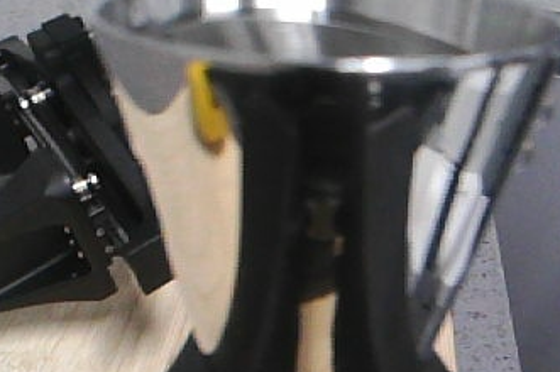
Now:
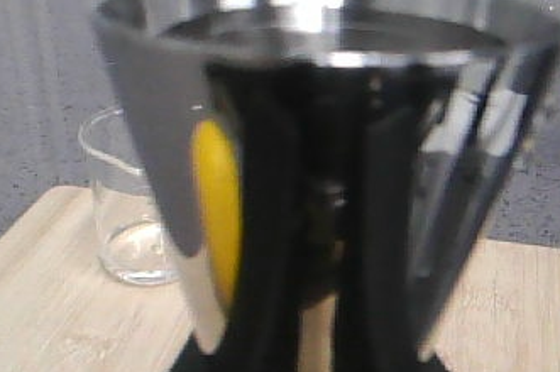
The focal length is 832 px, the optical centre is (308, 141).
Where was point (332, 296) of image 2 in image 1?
moved
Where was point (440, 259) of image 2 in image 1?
on the gripper
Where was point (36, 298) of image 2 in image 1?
out of view
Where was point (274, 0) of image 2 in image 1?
moved
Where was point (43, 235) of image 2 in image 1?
out of view
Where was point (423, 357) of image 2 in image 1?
on the gripper
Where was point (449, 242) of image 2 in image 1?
on the gripper
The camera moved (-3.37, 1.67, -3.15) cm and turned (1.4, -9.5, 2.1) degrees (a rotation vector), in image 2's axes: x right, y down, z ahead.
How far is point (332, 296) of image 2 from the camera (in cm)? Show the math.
Match in image 1: it moved, so can't triangulate
Depth ≈ 7.2 cm
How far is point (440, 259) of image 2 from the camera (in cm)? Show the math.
Match in image 1: it moves with the camera, so can't triangulate
Depth ≈ 7.6 cm
